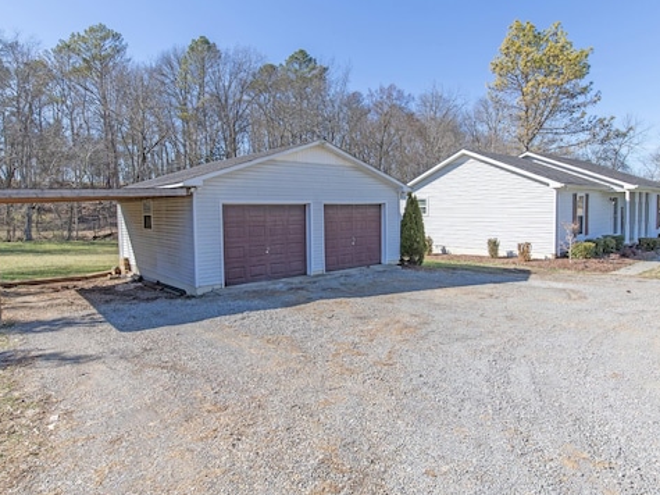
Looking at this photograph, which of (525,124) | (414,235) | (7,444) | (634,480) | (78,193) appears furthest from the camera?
(525,124)

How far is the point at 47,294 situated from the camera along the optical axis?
35.9 ft

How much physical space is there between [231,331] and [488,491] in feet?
16.3

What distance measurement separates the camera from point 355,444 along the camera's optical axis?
3508mm

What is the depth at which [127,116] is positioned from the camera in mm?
29042

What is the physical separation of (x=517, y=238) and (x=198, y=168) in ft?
38.2

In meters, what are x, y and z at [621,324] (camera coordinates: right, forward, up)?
(4.74, 6.96, -1.25)

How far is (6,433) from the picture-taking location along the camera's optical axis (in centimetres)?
390

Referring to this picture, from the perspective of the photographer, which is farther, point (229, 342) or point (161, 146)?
point (161, 146)

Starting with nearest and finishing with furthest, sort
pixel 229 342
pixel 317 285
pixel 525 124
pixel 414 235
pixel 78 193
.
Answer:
pixel 229 342 < pixel 78 193 < pixel 317 285 < pixel 414 235 < pixel 525 124

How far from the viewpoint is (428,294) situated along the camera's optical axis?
9783 mm

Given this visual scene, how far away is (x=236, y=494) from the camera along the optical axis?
2.93 m

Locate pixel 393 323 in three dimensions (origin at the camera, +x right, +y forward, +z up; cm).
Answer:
(108, 732, -126)

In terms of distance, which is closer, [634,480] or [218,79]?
[634,480]

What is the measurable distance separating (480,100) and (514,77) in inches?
139

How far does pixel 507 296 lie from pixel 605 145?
87.3ft

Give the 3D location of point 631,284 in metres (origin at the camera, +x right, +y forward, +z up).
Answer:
(7.61, 10.76, -0.92)

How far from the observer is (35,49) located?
26.8m

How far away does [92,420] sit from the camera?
13.4 feet

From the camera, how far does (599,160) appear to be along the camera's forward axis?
31.1m

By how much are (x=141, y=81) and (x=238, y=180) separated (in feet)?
74.9

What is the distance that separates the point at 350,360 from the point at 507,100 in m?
30.0
